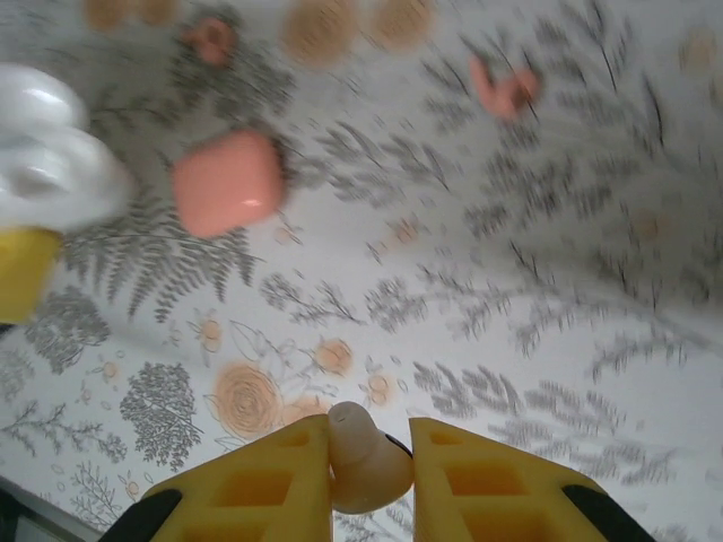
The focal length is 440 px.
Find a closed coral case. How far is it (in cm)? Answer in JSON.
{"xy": [226, 180], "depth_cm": 21.2}
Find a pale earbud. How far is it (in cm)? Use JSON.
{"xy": [365, 462], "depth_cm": 8.2}
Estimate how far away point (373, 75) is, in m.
0.207
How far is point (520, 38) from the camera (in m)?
0.185
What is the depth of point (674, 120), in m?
0.167
